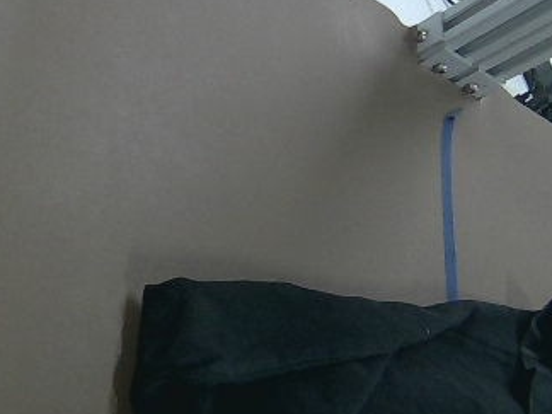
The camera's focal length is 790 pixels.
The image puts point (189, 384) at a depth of 33 centimetres.
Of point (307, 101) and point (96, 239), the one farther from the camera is point (307, 101).
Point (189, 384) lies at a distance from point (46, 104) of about 14 centimetres.
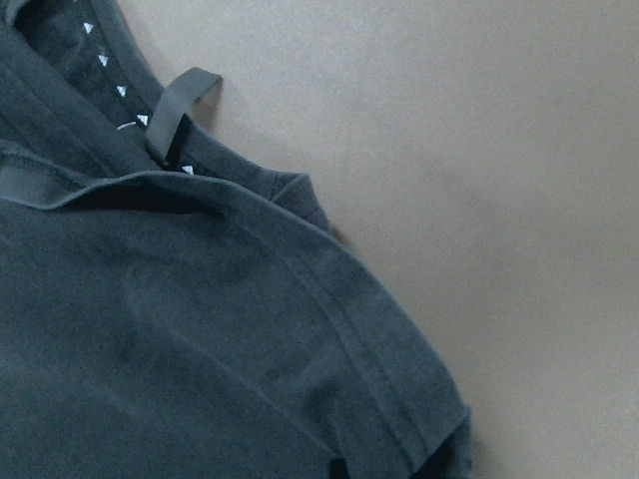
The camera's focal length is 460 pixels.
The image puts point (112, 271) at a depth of 24 centimetres.
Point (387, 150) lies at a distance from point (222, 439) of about 15 centimetres.
